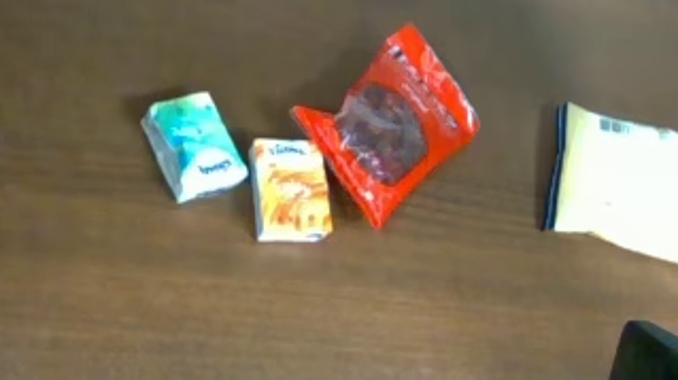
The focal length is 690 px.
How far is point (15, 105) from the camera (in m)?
0.509
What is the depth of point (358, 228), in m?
0.533
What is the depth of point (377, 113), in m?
0.556
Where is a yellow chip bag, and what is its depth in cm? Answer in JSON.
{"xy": [287, 160], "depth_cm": 51.1}
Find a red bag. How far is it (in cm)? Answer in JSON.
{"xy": [407, 119], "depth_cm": 55.7}
